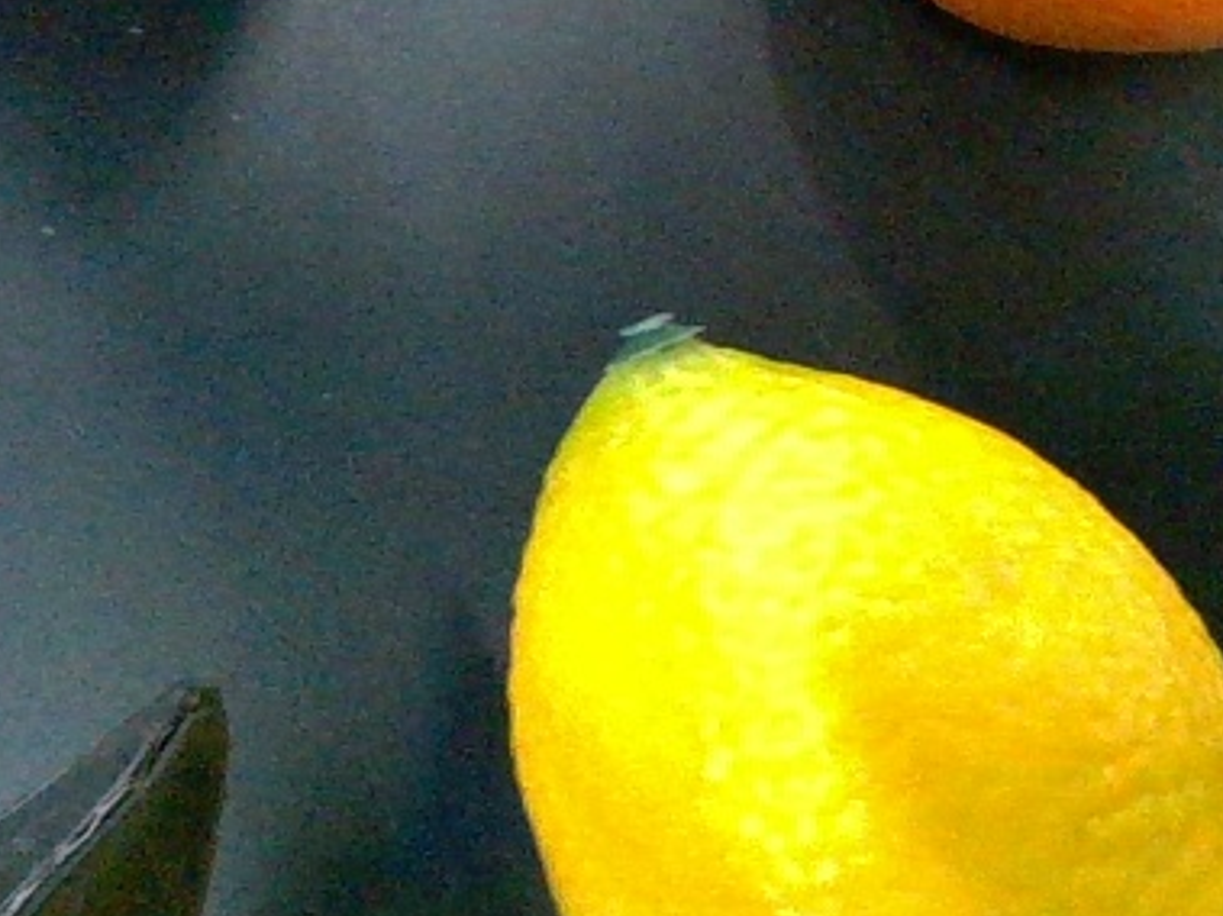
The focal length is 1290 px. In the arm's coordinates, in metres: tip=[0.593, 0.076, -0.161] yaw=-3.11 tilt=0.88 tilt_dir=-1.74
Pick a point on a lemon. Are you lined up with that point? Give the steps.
Lemon: pixel (901, 782)
Spot straight below the gripper: (763, 729)
Offset right in the picture ~ 0.006 m
Offset up in the picture ~ -0.005 m
Picture right, in the arm's axes = (cos(yaw), sin(yaw)) = (cos(-3.11), sin(-3.11)) = (-1.000, -0.032)
Picture up, in the arm's axes = (-sin(yaw), cos(yaw)) = (0.032, -1.000)
Move = offset right * picture right + offset up * picture up = 0.006 * (-1.000, -0.032) + (-0.005) * (0.032, -1.000) = (-0.006, 0.005) m
New position = tip + move = (0.593, 0.076) + (-0.006, 0.005) = (0.587, 0.081) m
Distance to move = sqrt((-0.006)**2 + 0.005**2) = 0.008 m
Lined up (within 0.02 m)? 0.008 < 0.02, so yes
